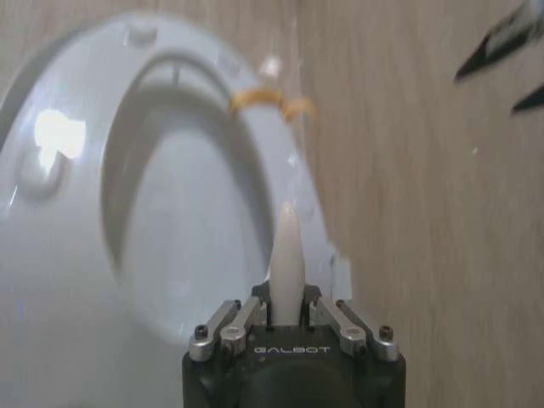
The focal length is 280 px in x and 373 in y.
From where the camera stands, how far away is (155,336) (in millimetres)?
271

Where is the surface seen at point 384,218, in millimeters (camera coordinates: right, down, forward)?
(282, 18, 689)

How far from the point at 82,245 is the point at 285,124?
0.301m

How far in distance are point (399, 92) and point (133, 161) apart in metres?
0.611

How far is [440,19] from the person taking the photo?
601mm

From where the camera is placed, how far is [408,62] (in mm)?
663

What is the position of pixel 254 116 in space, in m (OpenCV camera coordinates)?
(-0.027, -0.105, 0.418)

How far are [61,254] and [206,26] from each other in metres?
0.731

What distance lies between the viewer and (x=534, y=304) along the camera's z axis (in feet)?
1.424

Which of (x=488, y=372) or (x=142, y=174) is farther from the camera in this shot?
(x=488, y=372)

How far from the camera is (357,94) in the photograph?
0.799m

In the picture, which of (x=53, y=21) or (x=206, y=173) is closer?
(x=206, y=173)

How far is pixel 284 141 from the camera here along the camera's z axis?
419mm

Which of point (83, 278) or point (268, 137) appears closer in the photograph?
point (83, 278)

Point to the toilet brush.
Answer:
(286, 256)

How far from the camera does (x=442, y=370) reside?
543 millimetres

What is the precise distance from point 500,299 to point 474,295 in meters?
0.039

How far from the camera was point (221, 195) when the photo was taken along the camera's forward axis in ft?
1.402
